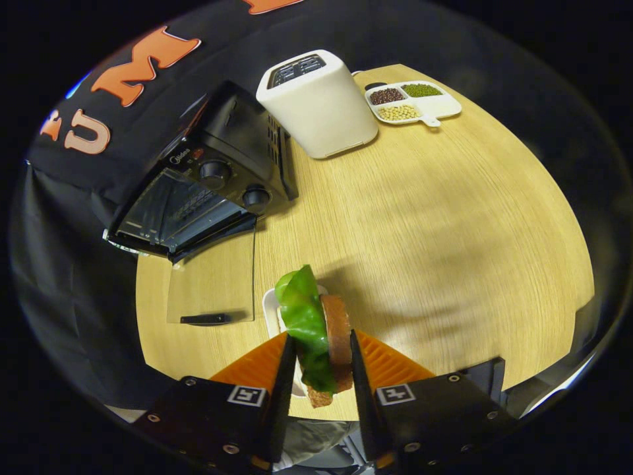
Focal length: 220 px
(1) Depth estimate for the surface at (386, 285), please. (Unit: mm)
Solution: about 240 mm
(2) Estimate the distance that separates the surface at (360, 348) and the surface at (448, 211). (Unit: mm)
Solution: about 215 mm
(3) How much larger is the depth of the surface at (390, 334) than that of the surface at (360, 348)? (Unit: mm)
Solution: about 109 mm
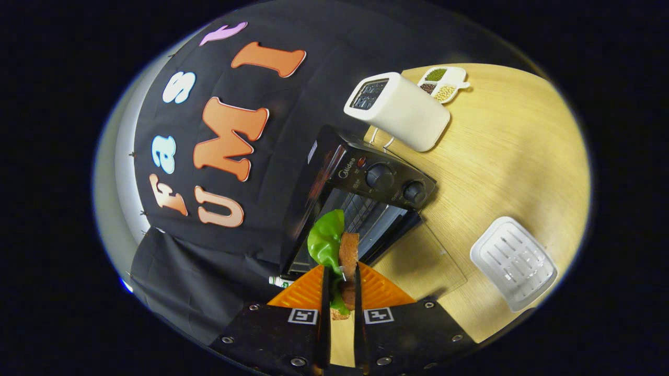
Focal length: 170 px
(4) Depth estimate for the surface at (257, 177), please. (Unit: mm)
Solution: about 674 mm
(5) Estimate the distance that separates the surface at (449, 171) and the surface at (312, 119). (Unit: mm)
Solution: about 502 mm
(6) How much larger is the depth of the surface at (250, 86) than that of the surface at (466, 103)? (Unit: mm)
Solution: about 206 mm
